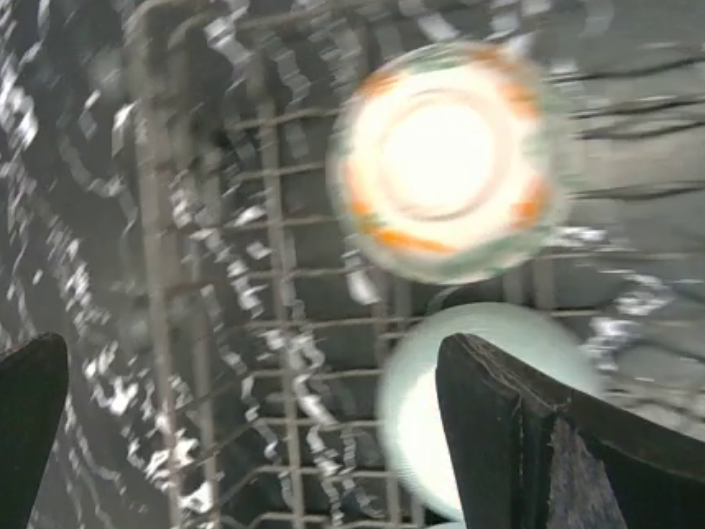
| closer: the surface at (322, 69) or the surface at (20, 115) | the surface at (322, 69) |
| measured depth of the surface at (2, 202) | 42.5 cm |
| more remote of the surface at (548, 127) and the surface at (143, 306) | the surface at (143, 306) |
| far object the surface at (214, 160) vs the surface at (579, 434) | the surface at (214, 160) |
